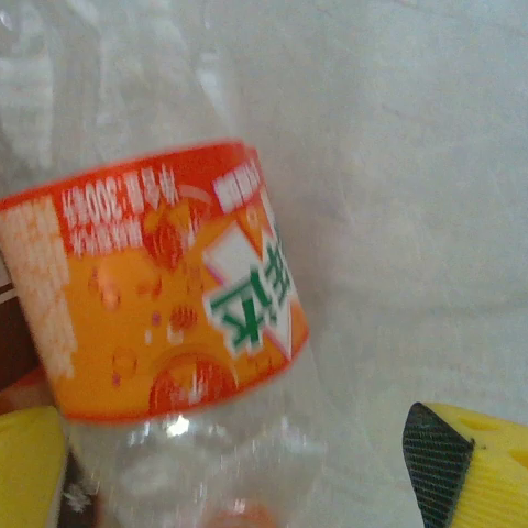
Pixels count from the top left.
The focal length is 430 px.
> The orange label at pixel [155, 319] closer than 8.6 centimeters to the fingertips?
yes
